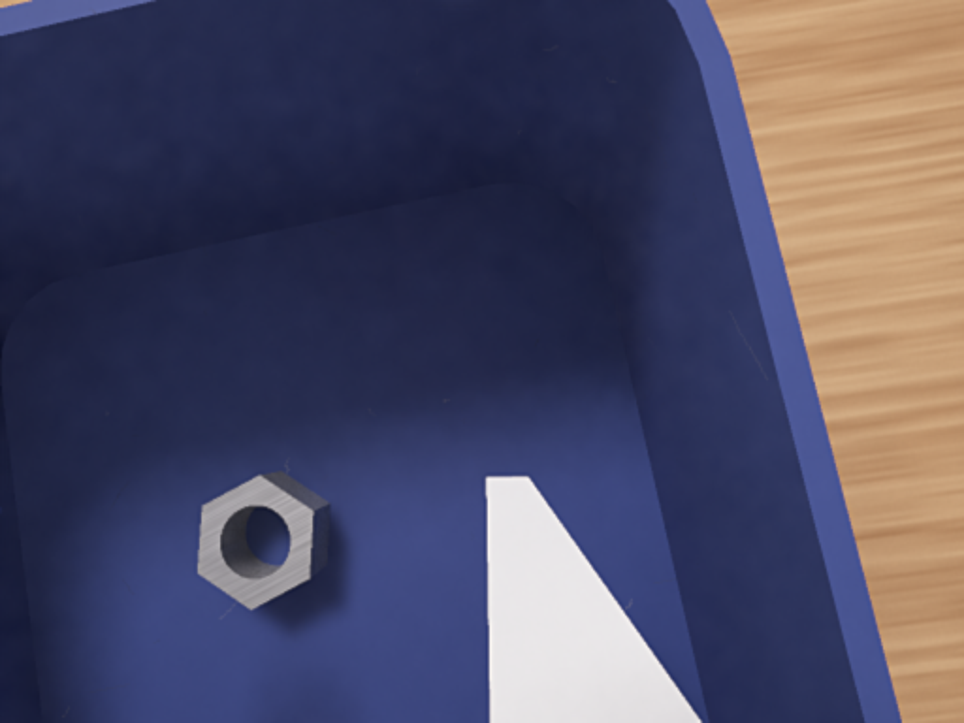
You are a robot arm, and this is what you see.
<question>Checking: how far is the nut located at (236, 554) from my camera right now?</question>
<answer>14.9 cm</answer>
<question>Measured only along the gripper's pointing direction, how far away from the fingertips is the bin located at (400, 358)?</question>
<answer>7.0 cm</answer>
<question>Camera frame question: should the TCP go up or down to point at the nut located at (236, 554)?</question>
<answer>down</answer>
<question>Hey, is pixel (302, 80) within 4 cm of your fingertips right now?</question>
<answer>no</answer>
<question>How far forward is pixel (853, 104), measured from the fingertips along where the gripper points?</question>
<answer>10.5 cm</answer>
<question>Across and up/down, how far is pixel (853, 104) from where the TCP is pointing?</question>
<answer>right 12.9 cm, up 3.5 cm</answer>
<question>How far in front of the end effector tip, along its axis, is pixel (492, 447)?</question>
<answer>5.6 cm</answer>
